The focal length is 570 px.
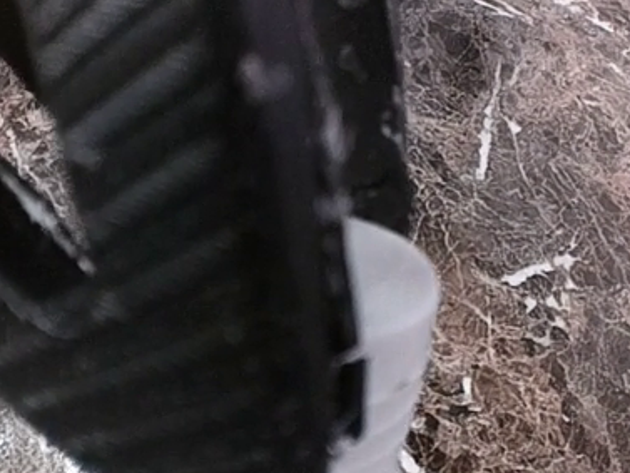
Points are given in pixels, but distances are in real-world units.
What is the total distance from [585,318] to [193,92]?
0.831 feet

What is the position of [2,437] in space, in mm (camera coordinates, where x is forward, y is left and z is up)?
(220, 140, -89)

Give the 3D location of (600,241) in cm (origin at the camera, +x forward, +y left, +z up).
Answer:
(25.5, -13.9, 0.0)

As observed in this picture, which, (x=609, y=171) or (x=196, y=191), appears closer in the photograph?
(x=196, y=191)

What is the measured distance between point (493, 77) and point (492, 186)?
2.94 inches

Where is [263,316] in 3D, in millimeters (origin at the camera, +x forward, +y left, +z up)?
(26, 2, -4)

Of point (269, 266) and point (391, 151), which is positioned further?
point (391, 151)

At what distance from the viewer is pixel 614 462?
0.679ft

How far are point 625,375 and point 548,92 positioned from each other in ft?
0.52

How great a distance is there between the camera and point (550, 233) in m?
0.26

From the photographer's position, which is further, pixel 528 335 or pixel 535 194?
pixel 535 194

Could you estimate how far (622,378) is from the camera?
0.734 feet

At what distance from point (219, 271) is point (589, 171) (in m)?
0.29

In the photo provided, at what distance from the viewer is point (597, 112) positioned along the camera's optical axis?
0.29m

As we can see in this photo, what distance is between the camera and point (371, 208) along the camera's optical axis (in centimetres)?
5.1

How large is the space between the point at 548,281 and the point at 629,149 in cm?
10.1

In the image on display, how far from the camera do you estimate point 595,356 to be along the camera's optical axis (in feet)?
0.75

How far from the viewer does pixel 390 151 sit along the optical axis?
0.162ft

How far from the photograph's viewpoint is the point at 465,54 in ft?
1.03

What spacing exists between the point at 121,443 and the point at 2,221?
1.5 cm

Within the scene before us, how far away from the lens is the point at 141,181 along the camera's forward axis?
0.95 inches

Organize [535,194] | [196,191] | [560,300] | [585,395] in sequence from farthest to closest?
[535,194], [560,300], [585,395], [196,191]

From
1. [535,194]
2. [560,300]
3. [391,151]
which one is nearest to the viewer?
[391,151]
